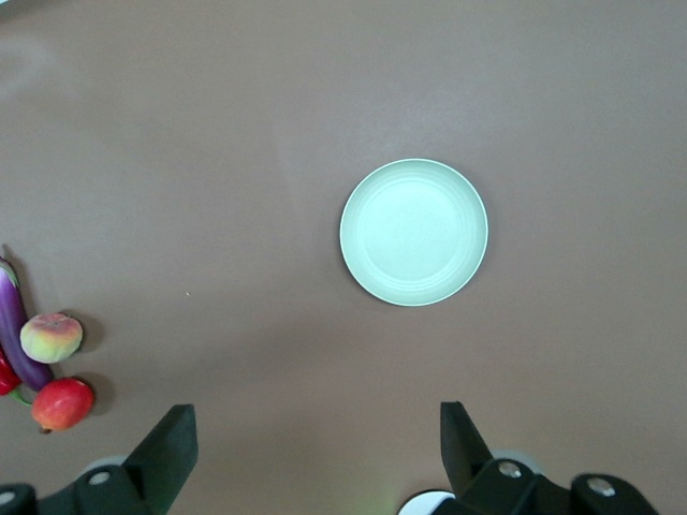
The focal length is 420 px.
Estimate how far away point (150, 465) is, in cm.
11.5
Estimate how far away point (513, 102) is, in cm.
62.2
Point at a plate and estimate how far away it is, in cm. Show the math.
Location: (413, 233)
Opposite edges: (340, 232), (487, 232)
Size in pixels = 487 − 340 = 147 px
Actual size ≈ 22.4 cm
Depth = focal length × actual size ÷ size in pixels = 420 × 22.4 ÷ 147 = 64.0 cm
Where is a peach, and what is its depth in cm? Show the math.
Location: (50, 337)
Opposite edges: (49, 314), (54, 361)
Size in pixels = √((54 − 49)² + (361 − 314)²) = 47 px
Actual size ≈ 7.3 cm
Depth = focal length × actual size ÷ size in pixels = 420 × 7.3 ÷ 47 = 65.2 cm
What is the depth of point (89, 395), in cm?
67.5
